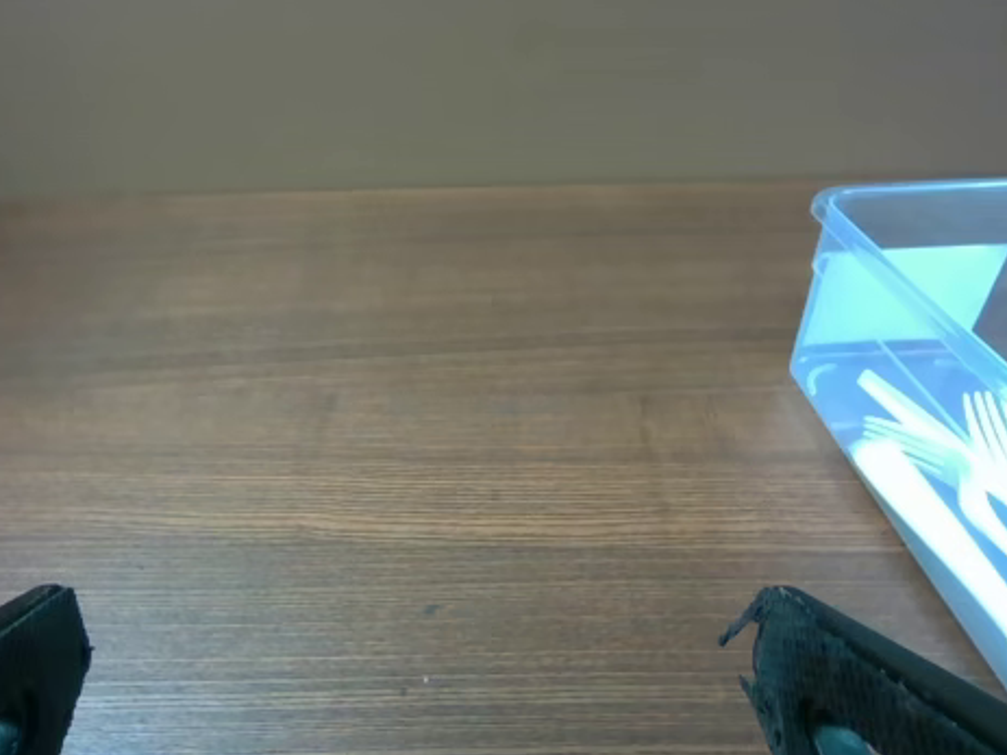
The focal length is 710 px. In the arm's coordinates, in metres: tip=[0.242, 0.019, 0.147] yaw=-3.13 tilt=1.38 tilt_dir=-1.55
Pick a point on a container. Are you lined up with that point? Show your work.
Container: pixel (955, 349)
Going straight down, the gripper lands: below the image
Gap right in the image ~ 0.187 m
Gap up in the image ~ 0.148 m
Image right, in the arm's axes = (cos(yaw), sin(yaw)) = (cos(-3.13), sin(-3.13)) = (-1.000, -0.012)
Image up, in the arm's axes = (-sin(yaw), cos(yaw)) = (0.012, -1.000)
Move = gap right * image right + gap up * image up = 0.187 * (-1.000, -0.012) + 0.148 * (0.012, -1.000) = (-0.185, -0.150) m
Goal = tip + move = (0.242, 0.019) + (-0.185, -0.150) = (0.057, -0.131) m
Distance to move = sqrt((-0.185)**2 + (-0.150)**2) = 0.238 m
Lined up (within 0.02 m)? 0.238 >= 0.02, so no
